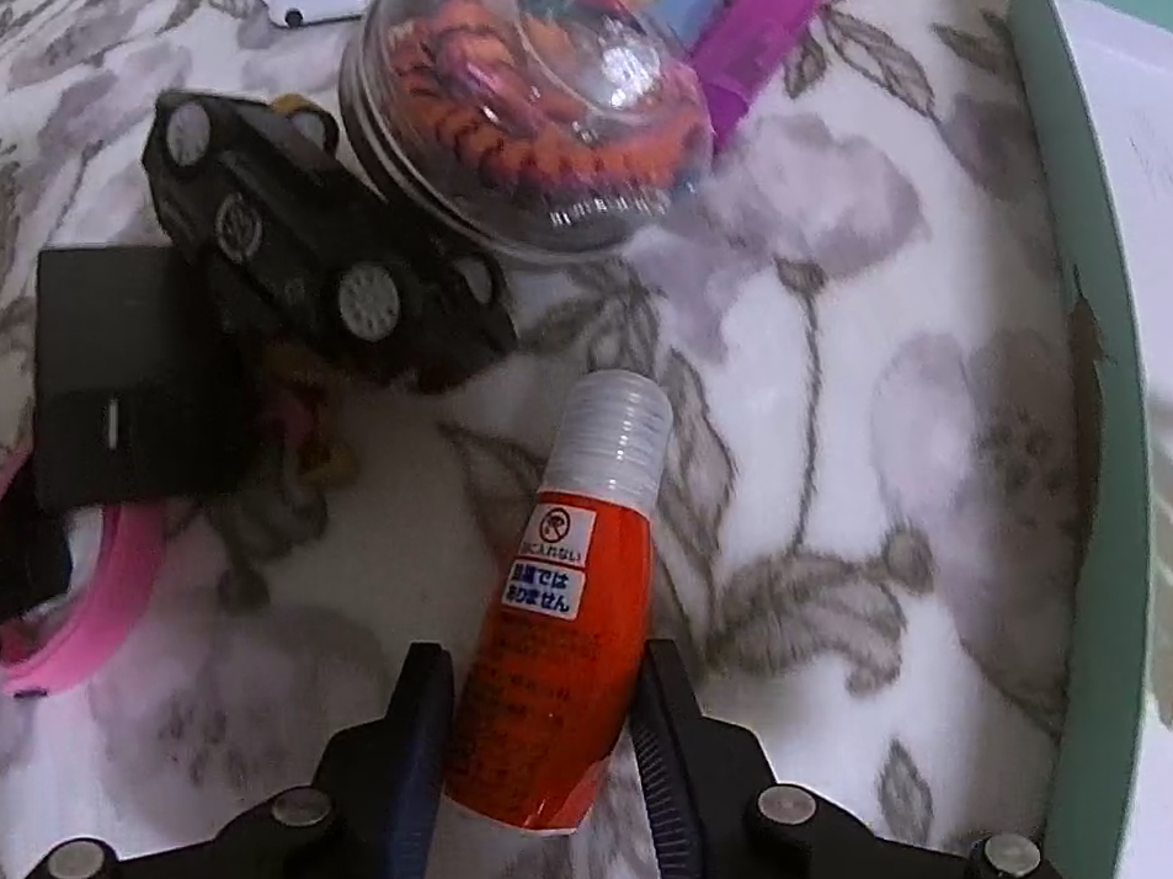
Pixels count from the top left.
The black toy car at <304, 256> is fixed in place; which horizontal direction should the orange glue bottle at <550, 678> be shifted to reach it? Answer: left
Would the orange glue bottle at <550, 678> be narrow enough for fingers opened to 1 cm? Answer: nope
With the black toy car at <304, 256> as the reference, is the orange glue bottle at <550, 678> down or up on screen? Answer: down
